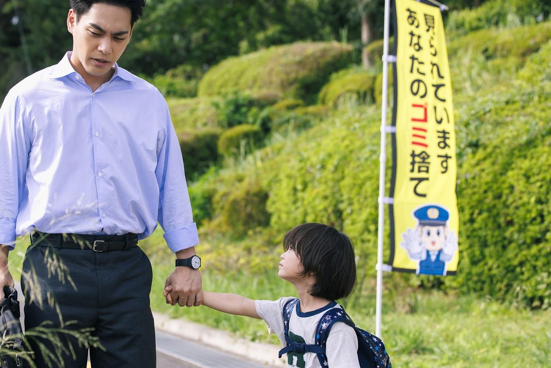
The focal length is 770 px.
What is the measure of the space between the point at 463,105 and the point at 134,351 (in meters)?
7.29

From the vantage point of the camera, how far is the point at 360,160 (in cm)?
909

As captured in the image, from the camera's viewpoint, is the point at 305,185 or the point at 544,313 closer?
the point at 544,313

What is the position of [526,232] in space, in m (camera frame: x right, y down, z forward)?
(2.42, 0.47, 7.59)

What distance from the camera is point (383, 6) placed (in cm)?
2104

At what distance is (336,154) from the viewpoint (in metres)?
9.43

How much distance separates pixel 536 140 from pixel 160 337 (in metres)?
4.18

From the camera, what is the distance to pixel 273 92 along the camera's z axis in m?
16.9

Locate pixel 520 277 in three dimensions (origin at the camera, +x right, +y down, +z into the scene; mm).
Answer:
(2408, 921, 7723)

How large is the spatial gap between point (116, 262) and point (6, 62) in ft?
73.1

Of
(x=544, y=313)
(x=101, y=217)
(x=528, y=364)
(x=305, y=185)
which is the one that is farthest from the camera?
(x=305, y=185)

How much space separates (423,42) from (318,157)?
143 inches

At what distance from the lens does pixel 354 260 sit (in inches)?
107

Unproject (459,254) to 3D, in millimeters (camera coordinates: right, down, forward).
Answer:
(1856, 719, 7933)

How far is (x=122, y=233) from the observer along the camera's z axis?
2.60 meters

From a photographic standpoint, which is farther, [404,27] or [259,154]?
[259,154]

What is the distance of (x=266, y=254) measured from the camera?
31.4ft

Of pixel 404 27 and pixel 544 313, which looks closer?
pixel 404 27

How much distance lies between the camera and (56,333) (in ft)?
8.16

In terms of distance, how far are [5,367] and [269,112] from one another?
13.2 m

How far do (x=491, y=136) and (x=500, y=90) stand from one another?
1980 millimetres

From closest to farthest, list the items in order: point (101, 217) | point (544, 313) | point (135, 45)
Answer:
point (101, 217)
point (544, 313)
point (135, 45)

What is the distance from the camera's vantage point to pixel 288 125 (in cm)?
1464
